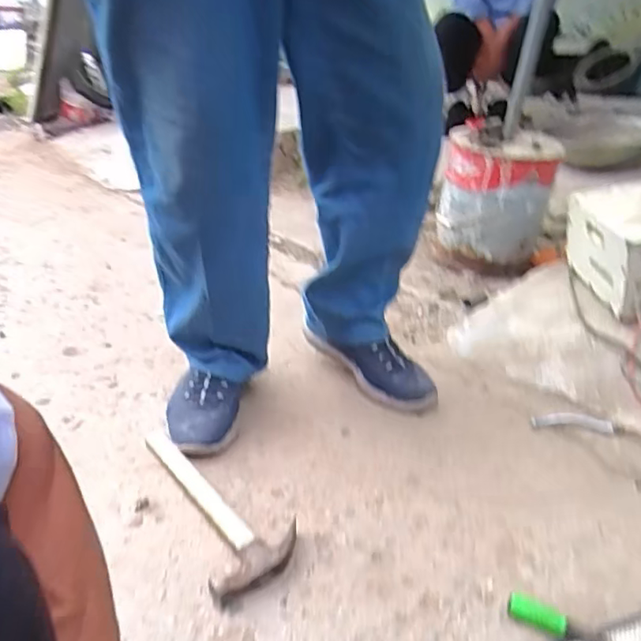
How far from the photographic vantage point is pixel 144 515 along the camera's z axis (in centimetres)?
73.9

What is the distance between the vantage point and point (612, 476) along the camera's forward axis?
0.813 metres

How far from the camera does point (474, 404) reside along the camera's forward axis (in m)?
1.005

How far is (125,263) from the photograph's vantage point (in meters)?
1.678

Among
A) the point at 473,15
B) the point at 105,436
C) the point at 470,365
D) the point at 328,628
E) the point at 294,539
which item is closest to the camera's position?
the point at 328,628

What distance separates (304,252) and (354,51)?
104.0cm

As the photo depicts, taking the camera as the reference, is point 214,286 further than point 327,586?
Yes

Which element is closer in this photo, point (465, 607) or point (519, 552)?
point (465, 607)

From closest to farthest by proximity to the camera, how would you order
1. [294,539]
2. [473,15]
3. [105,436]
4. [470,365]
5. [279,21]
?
1. [294,539]
2. [279,21]
3. [105,436]
4. [470,365]
5. [473,15]

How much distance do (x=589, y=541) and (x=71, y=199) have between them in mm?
2453

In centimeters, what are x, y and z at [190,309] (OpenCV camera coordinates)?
(-19.4, -1.6, 85.3)

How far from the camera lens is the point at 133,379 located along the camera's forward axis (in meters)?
1.062

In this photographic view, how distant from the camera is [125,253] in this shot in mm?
1758

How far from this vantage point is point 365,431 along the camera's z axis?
35.70 inches

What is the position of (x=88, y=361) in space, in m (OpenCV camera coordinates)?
(-0.455, 0.081, 1.116)

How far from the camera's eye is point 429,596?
623mm

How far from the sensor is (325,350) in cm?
107.4

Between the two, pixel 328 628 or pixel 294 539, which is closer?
pixel 328 628

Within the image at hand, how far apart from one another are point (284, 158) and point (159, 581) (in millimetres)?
2471

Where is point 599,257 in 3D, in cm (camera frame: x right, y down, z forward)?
(56.9, -12.8, 116.4)

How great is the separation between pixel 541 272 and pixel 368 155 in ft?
2.121

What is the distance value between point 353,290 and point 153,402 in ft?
1.289

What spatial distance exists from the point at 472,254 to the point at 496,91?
123.0 centimetres
